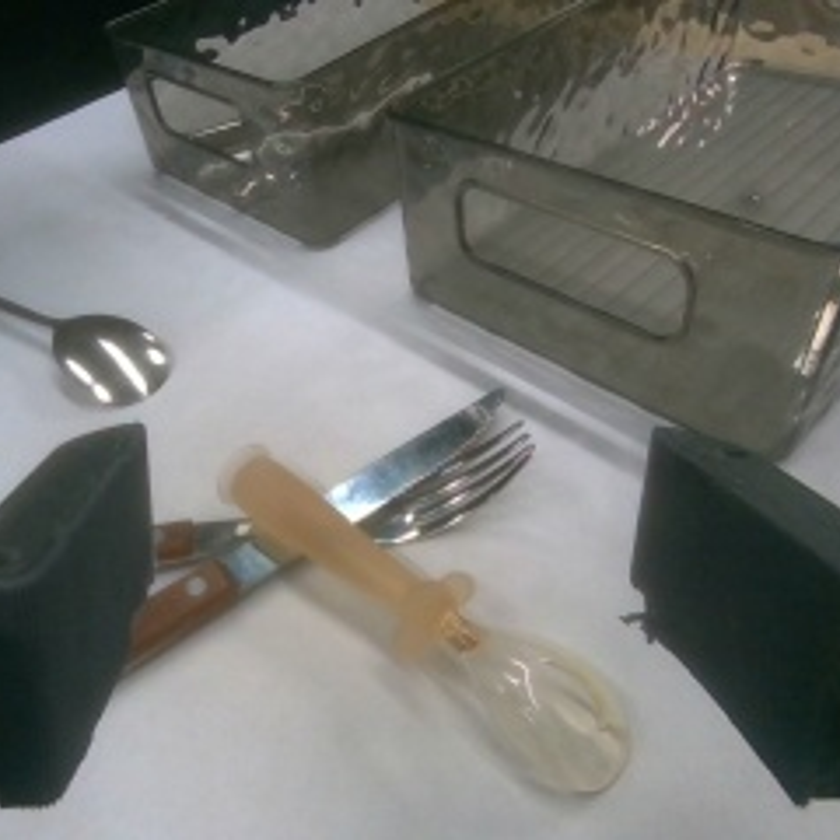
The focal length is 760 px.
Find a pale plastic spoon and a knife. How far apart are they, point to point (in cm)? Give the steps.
Pale plastic spoon: pixel (551, 705), depth ≈ 18.4 cm
Knife: pixel (204, 593), depth ≈ 21.1 cm
Gap across the image ≈ 9.1 cm
Depth gap = 21.1 − 18.4 = 2.7 cm
Distance = √(gap across the image² + depth gap²) = √(9.1² + 2.7²) = 9.5 cm
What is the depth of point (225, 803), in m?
0.18
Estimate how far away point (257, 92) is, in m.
0.30
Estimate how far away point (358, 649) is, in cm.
20.4
